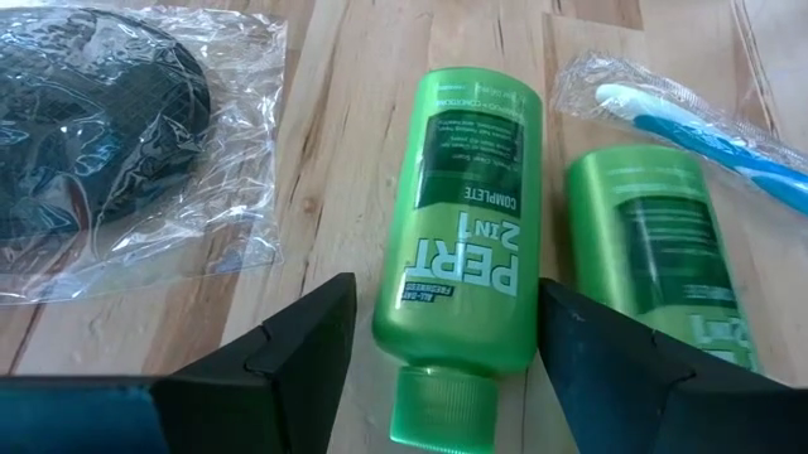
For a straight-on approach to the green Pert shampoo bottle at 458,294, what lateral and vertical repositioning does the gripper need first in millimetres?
Right by 2 millimeters, up by 10 millimeters.
